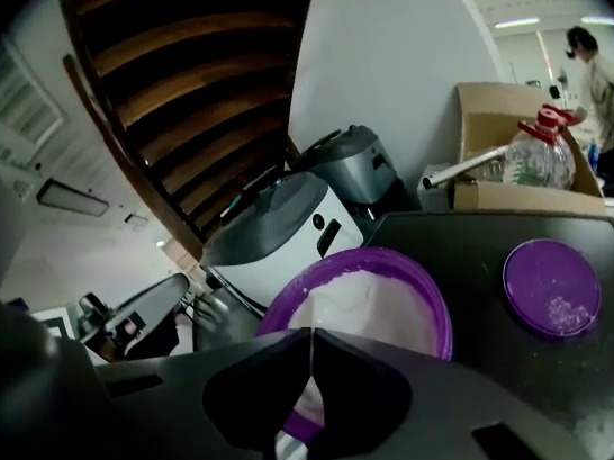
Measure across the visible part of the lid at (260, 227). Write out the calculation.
True size ≈ 44.2 cm
Edges: (218, 264), (319, 179)
Size in pixels = √((319 - 218)² + (264 - 179)²) = 132 px
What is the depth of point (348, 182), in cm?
89.1
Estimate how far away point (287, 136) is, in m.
1.55
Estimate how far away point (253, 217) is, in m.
0.45
